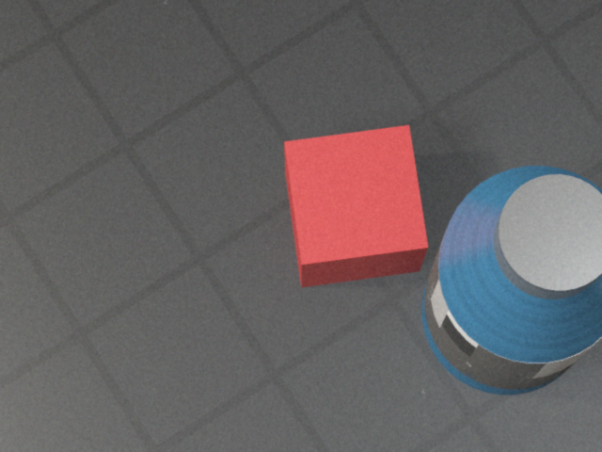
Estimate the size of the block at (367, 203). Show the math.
Actual size ≈ 3.9 cm
Edge pixels: (291, 214), (419, 197)
Size in pixels = √((419 - 291)² + (214 - 197)²) = 129 px
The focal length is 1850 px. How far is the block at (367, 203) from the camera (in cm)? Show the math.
Depth = focal length × actual size / size in pixels = 1850 × 3.9 / 129 = 55.9 cm
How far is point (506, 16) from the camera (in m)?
0.605
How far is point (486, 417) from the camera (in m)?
0.577
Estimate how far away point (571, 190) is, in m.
0.470
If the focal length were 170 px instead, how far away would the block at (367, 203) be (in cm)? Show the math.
Depth = focal length × actual size / size in pixels = 170 × 3.9 / 129 = 5.1 cm
